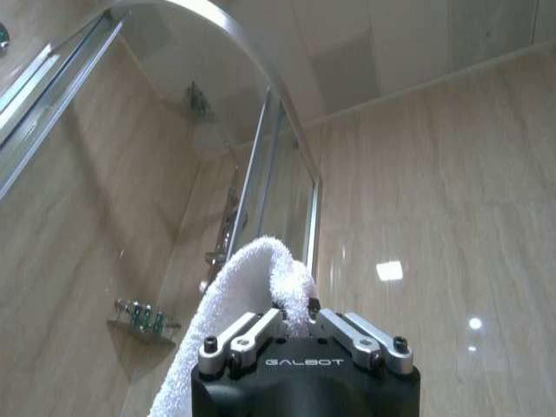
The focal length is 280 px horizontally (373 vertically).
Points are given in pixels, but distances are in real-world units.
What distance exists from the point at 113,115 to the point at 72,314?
70.2 cm

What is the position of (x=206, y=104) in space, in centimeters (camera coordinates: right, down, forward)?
(-42.6, -46.9, 158.7)

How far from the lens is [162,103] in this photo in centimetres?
162.6

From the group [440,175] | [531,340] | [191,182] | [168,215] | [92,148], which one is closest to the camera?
[531,340]

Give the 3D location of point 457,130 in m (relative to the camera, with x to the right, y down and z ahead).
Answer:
(0.720, -0.260, 1.144)

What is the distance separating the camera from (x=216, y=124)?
5.455 ft

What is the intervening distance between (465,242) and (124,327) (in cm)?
140.4

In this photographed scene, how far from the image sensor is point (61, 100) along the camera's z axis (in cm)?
75.9

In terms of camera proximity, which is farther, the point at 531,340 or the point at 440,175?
the point at 440,175

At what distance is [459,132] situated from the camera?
1.138 meters

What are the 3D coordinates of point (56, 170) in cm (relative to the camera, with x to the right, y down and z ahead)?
(-89.6, -13.3, 110.4)

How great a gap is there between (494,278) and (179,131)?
1.642 meters

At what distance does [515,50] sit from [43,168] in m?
1.938

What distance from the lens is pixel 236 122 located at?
5.339 feet

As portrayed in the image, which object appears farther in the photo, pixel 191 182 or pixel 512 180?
pixel 191 182

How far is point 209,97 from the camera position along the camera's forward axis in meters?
1.555

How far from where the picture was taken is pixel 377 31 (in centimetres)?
121.8

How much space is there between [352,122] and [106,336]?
1.368 m

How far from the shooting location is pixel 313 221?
121.3 centimetres

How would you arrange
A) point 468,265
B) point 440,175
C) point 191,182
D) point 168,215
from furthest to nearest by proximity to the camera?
point 191,182 → point 168,215 → point 440,175 → point 468,265

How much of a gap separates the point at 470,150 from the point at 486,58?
384 mm

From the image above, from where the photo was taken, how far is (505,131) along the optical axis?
1.054 m

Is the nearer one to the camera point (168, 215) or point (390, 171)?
point (390, 171)
